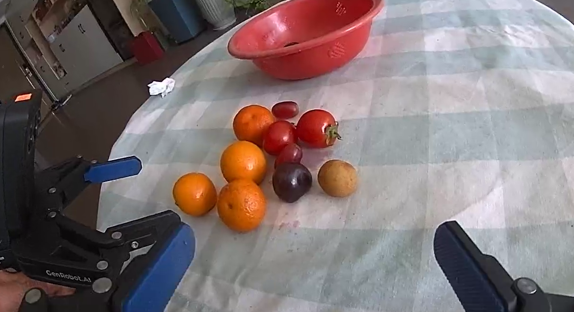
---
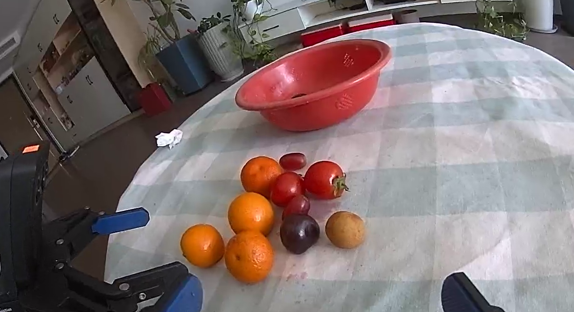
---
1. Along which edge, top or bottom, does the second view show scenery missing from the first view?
top
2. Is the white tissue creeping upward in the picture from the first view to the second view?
no
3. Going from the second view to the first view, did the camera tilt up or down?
down
